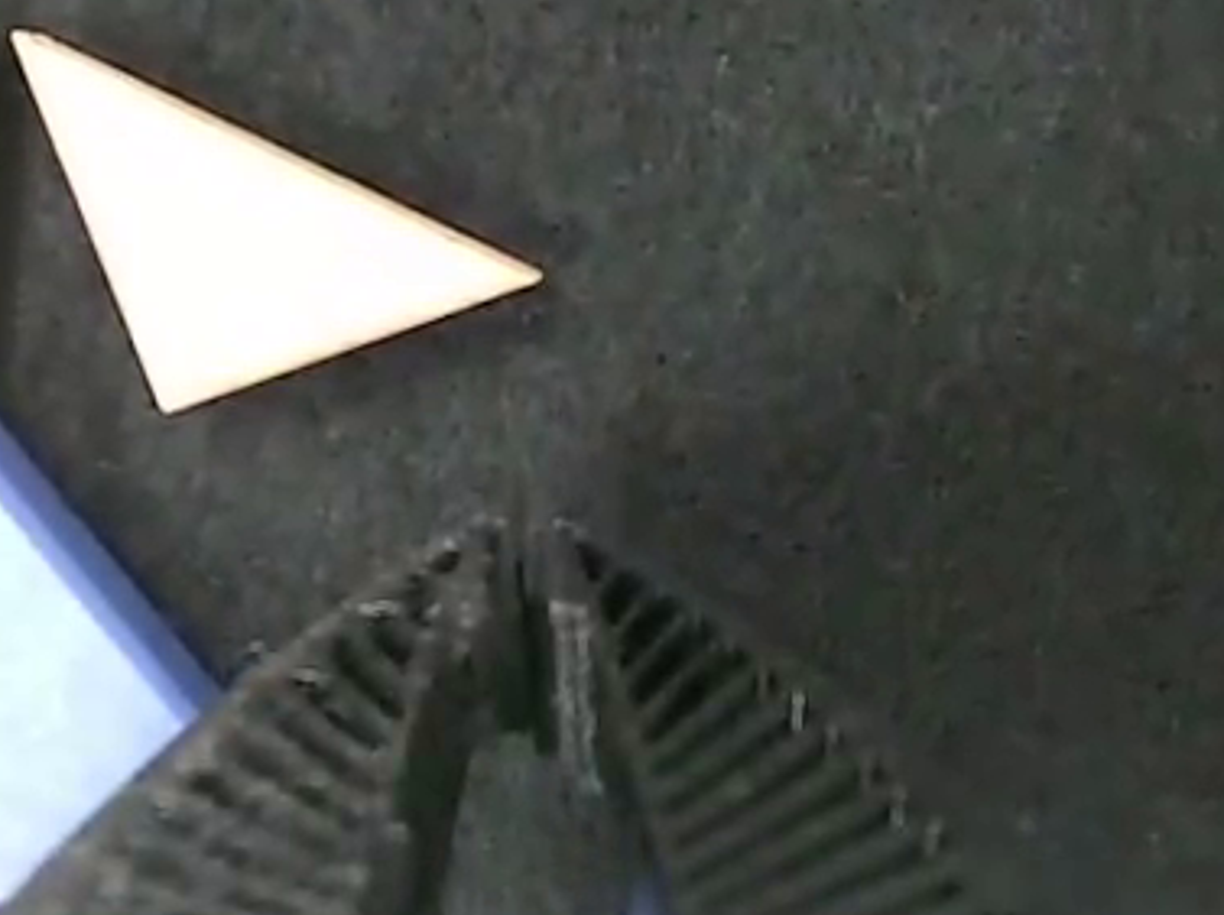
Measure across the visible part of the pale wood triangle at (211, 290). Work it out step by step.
Real size ≈ 2.6 cm
Edges: (156, 408), (280, 147)
Apparent size = √((280 - 156)² + (408 - 147)²) = 289 px
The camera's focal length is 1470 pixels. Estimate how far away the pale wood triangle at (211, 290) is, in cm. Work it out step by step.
Depth = focal length × real size / apparent size = 1470 × 2.6 / 289 = 13.2 cm
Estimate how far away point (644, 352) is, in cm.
13.6
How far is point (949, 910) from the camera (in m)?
0.09
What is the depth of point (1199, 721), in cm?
13.9
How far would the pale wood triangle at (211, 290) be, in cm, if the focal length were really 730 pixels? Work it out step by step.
Depth = focal length × real size / apparent size = 730 × 2.6 / 289 = 6.6 cm
